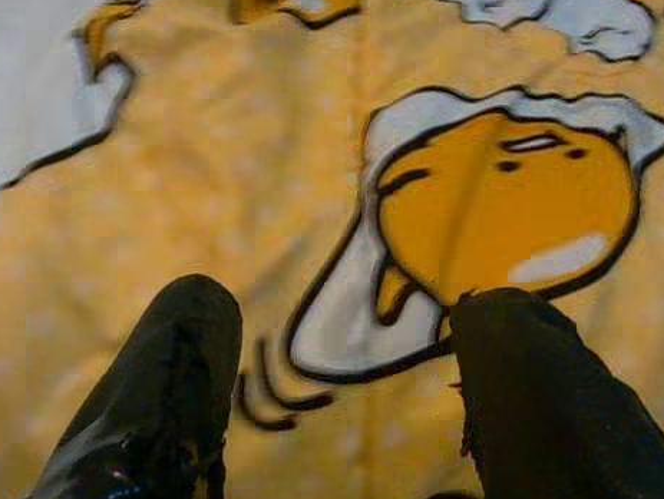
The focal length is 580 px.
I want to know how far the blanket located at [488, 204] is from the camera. Approx. 27.5 centimetres
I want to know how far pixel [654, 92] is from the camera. Approx. 34.6 centimetres
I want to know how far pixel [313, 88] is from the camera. Approx. 31.1 centimetres
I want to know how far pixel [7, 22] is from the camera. Approx. 39.7 centimetres
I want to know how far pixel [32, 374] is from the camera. Approx. 24.2 centimetres
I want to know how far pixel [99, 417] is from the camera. Approx. 6.3 centimetres
